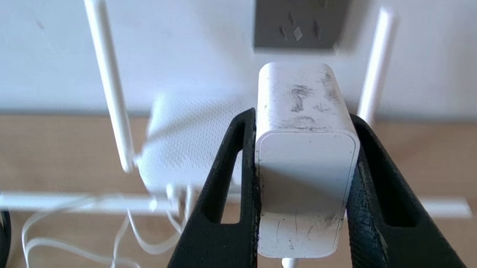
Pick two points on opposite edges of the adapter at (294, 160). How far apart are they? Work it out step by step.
Physical span ≈ 2.9 cm
Edges: (255, 160), (356, 161)
Span in pixels = √((356 − 255)² + (161 − 160)²) = 101 px
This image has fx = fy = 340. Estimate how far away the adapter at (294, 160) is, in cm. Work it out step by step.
Depth = focal length × physical span / span in pixels = 340 × 2.9 / 101 = 9.8 cm
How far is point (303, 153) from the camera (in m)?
0.10
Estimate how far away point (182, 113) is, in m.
0.37
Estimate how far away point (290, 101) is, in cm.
10.5
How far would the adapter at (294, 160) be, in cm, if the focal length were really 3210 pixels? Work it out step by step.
Depth = focal length × physical span / span in pixels = 3210 × 2.9 / 101 = 92.2 cm
